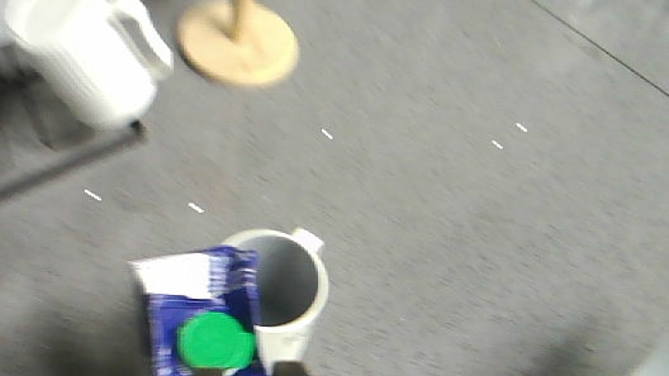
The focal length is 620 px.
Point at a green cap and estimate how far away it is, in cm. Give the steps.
Pixel: (214, 342)
Opposite edges: (178, 339), (254, 339)
Apparent span = 254 - 178 = 76 px
Real span: about 3.8 cm
Distance from the camera = focal length * real span / apparent span = 620 * 3.8 / 76 = 31.0 cm
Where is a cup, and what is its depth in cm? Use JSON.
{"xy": [293, 276], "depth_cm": 48.1}
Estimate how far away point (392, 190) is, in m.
0.619
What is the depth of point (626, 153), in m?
0.670
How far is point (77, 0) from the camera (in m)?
0.481
